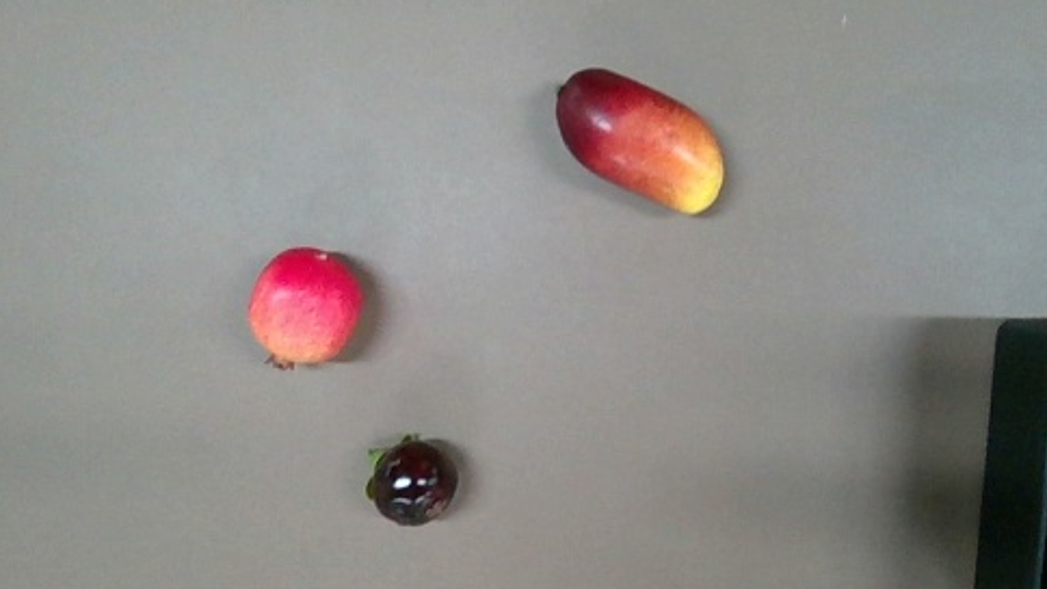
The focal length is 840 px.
The depth of the pinkish-red round fruit seen at 306,304 is 22 in.
Along its longest axis, the elongated red-yellow fruit seen at 641,139 measures 5 in.
The distance from the camera to the box comes out to 21 in.
Seen from the camera, the small dark round fruit seen at 414,479 lies at a depth of 23 in.
